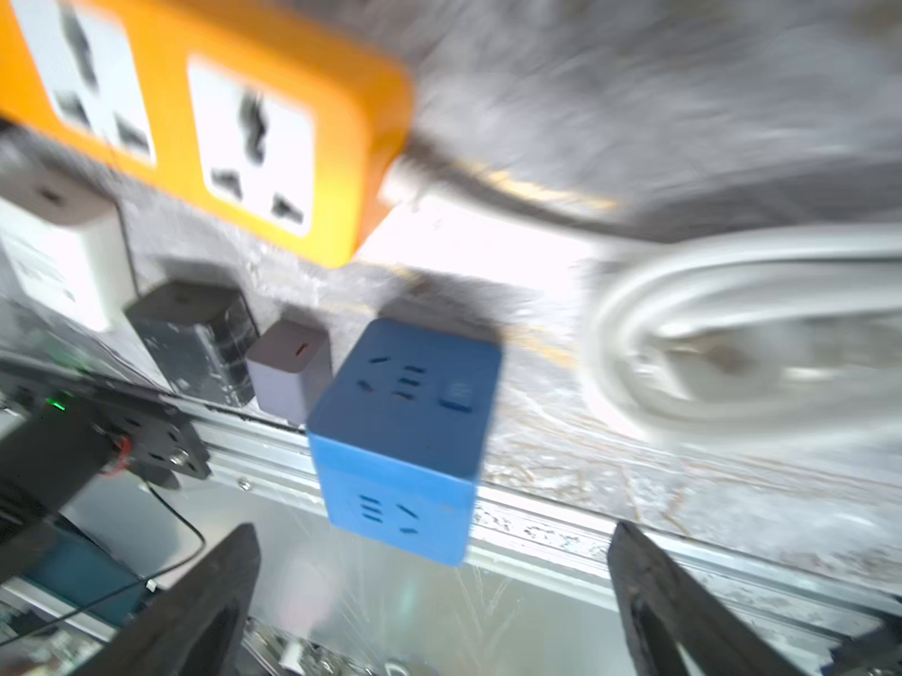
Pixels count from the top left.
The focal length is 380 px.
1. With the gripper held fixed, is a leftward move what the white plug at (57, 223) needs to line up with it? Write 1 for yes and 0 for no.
0
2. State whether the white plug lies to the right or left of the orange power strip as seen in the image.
Left
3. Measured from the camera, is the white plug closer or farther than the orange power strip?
Farther
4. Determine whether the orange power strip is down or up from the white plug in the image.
Up
